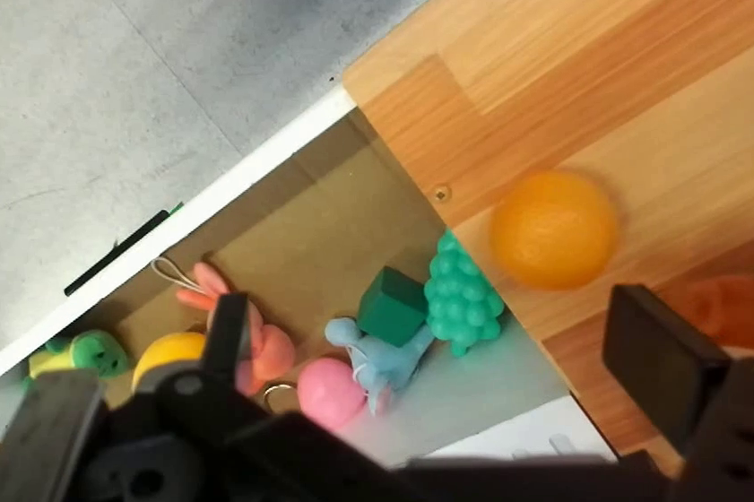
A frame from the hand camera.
To crop this photo so the green cube seen at column 394, row 305 stays in but the plastic orange seen at column 553, row 217 is cut off, which side should I trim from, left or right?
=> right
Someone ordered these by distance from the lens, farthest first: the green cube seen at column 394, row 305, then the plastic orange seen at column 553, row 217. Is that wrong or correct?
=> correct
If the green cube seen at column 394, row 305 is handed over to where the plastic orange seen at column 553, row 217 sits, which way does it travel in the image, left or right?
=> right
